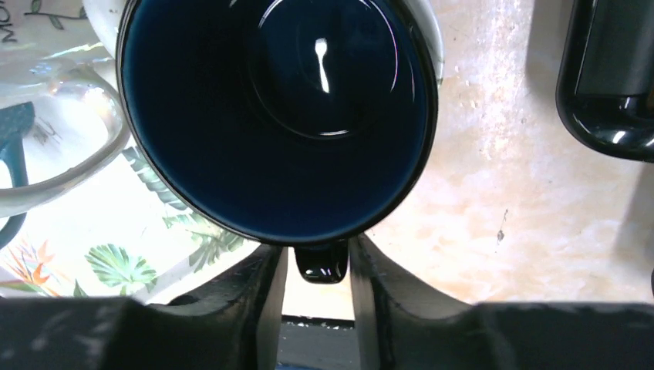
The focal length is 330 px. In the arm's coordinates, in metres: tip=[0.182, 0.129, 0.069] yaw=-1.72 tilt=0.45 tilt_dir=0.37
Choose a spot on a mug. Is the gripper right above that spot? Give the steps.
Mug: pixel (287, 140)
Where the gripper would land: (318, 233)
Error right in the picture ≈ -0.022 m
Error up in the picture ≈ 0.033 m
Picture right, in the arm's axes = (cos(yaw), sin(yaw)) = (cos(-1.72), sin(-1.72)) = (-0.149, -0.989)
Picture up, in the arm's axes = (-sin(yaw), cos(yaw)) = (0.989, -0.149)
Move = error right × picture right + error up × picture up = -0.022 × (-0.149, -0.989) + 0.033 × (0.989, -0.149) = (0.036, 0.017) m
Target = tip + move = (0.182, 0.129) + (0.036, 0.017) = (0.218, 0.146) m
Distance to move = √(0.036² + 0.017²) = 0.040 m
Lined up (within 0.02 m)? 0.040 ≥ 0.02, so no
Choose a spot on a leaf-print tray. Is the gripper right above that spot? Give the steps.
Leaf-print tray: pixel (116, 240)
Where the gripper would land: (318, 233)
Error right in the picture ≈ -0.181 m
Error up in the picture ≈ -0.074 m
Picture right, in the arm's axes = (cos(yaw), sin(yaw)) = (cos(-1.72), sin(-1.72)) = (-0.149, -0.989)
Picture up, in the arm's axes = (-sin(yaw), cos(yaw)) = (0.989, -0.149)
Move = error right × picture right + error up × picture up = -0.181 × (-0.149, -0.989) + (-0.074) × (0.989, -0.149) = (-0.046, 0.190) m
Target = tip + move = (0.182, 0.129) + (-0.046, 0.190) = (0.136, 0.319) m
Distance to move = √((-0.046)² + 0.190²) = 0.195 m
Lined up (within 0.02 m)? 0.195 ≥ 0.02, so no
